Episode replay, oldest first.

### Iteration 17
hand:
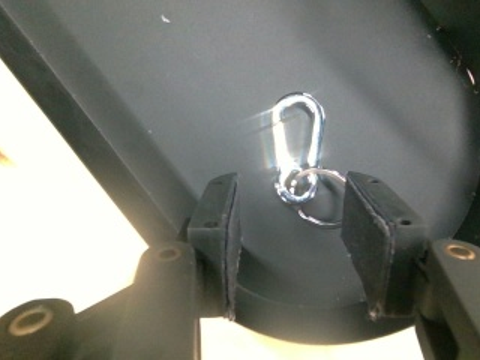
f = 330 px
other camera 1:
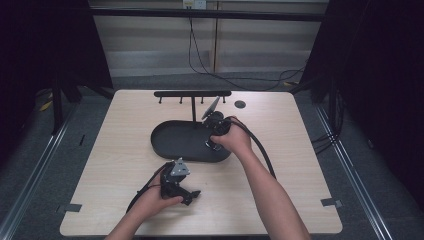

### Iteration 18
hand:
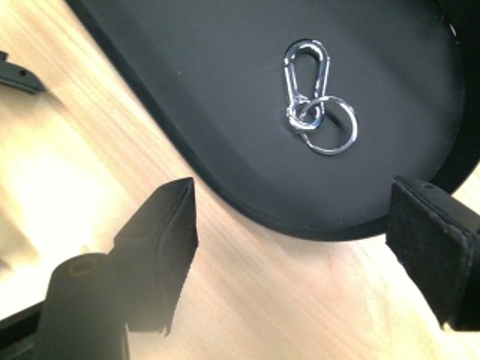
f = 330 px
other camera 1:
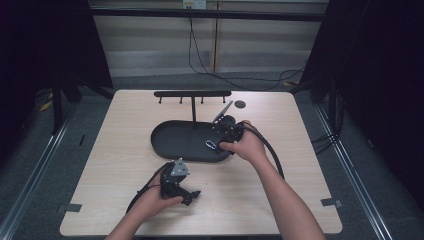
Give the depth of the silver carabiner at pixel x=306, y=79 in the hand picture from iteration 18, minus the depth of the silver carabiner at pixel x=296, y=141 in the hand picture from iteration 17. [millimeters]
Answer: 24
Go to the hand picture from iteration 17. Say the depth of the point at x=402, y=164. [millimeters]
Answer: 143
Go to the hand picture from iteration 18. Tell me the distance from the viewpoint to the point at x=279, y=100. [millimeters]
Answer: 172
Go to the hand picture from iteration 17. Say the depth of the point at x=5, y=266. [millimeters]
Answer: 164
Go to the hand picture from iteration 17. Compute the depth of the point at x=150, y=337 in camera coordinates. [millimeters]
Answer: 50
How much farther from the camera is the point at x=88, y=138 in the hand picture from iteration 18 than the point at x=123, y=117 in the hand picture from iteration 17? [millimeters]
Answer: 28
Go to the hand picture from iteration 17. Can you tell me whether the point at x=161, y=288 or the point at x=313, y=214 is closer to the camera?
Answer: point at x=161, y=288
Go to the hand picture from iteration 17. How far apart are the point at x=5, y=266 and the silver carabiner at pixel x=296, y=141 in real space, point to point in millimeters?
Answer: 151
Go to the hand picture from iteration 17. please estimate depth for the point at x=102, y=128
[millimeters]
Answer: 156
